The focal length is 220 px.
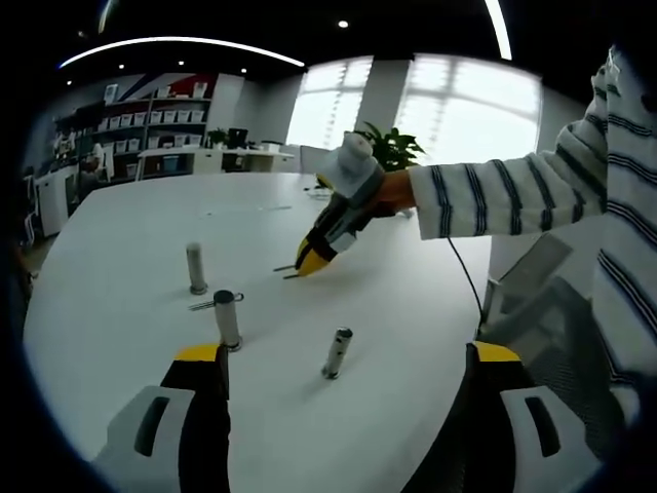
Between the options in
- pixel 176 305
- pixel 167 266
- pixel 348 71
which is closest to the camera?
pixel 176 305

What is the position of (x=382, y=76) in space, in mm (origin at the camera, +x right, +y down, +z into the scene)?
(558, -2460, 2286)

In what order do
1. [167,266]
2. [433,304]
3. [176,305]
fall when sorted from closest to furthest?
[176,305], [167,266], [433,304]

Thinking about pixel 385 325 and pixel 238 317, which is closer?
pixel 238 317

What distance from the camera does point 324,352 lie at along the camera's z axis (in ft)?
0.712

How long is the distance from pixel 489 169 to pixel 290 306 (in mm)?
327

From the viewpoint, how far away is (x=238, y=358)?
7.03 inches

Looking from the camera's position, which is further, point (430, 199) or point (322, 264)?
point (322, 264)

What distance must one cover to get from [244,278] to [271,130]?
5.034 metres

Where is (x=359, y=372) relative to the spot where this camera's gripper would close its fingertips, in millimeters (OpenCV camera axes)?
(14, 69, 86)

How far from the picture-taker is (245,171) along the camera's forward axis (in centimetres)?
349.3

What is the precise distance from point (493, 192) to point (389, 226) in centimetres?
48.1

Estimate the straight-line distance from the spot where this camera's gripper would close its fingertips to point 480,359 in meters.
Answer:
0.073

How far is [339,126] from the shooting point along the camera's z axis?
3.091 m

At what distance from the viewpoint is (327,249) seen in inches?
11.84

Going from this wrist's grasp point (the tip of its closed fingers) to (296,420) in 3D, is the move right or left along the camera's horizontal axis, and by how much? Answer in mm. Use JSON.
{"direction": "left", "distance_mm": 43}

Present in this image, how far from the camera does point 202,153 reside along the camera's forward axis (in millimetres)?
2124

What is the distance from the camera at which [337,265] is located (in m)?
0.394

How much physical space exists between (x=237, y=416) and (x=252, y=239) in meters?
0.332

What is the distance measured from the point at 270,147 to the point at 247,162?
0.495 m

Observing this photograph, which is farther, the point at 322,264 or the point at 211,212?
the point at 211,212

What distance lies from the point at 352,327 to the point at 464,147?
2537 millimetres

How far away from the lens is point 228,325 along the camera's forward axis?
16.9 centimetres

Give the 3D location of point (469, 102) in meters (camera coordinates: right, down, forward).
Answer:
(1.474, -1.730, 1.749)

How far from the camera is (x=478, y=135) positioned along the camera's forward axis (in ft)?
5.967

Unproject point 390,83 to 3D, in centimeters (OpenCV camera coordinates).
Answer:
(65.1, -228.0, 225.3)

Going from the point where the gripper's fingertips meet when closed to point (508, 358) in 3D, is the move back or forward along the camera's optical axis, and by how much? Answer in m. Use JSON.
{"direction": "back", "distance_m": 0.044}
